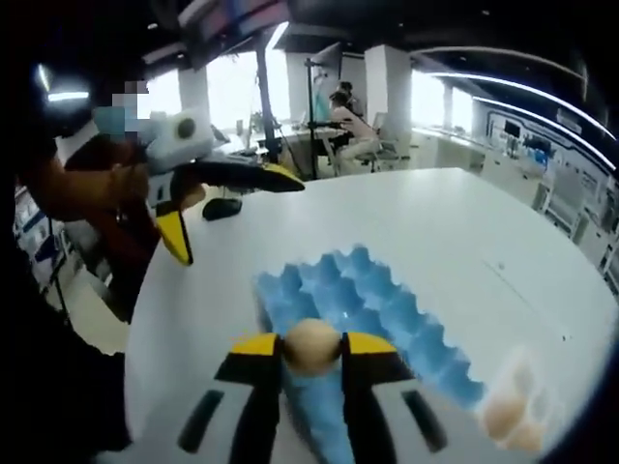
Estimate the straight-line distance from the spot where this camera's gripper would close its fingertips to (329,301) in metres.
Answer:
0.076

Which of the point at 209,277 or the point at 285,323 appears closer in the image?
the point at 285,323

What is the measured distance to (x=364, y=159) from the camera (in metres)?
1.925

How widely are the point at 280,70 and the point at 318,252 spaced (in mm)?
4455

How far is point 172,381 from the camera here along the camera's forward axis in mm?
137

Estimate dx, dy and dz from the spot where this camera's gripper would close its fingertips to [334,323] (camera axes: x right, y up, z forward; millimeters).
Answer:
(8, -19, 38)

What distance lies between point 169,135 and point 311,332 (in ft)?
0.716

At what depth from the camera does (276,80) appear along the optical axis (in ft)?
10.287

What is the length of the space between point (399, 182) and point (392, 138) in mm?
1617

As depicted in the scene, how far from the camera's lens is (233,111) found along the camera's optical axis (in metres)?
3.188

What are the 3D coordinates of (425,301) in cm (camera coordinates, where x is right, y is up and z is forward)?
(14.0, -7.8, 21.7)

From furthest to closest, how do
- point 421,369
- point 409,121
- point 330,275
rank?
point 409,121
point 330,275
point 421,369

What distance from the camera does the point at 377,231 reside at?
347mm

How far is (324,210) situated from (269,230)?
124 mm

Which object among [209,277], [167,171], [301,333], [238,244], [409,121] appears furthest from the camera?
[409,121]

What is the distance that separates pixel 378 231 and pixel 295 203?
0.203 metres

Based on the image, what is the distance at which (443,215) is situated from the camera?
1.272 feet

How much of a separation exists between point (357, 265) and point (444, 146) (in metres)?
3.044

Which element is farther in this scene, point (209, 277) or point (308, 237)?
point (308, 237)

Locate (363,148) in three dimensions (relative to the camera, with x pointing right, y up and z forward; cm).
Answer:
(51.3, 91.3, 186.6)

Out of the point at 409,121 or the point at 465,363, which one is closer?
the point at 465,363

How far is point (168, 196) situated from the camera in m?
0.148

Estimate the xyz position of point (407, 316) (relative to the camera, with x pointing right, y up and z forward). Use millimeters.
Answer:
(96, -79, 179)

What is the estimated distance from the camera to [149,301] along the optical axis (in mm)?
226

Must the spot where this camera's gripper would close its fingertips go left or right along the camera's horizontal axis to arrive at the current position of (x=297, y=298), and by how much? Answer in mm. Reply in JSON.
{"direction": "left", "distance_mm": 27}

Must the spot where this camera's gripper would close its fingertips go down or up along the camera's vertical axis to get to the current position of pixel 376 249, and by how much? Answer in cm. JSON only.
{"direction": "up", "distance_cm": 3.8}

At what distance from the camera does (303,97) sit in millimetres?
3463
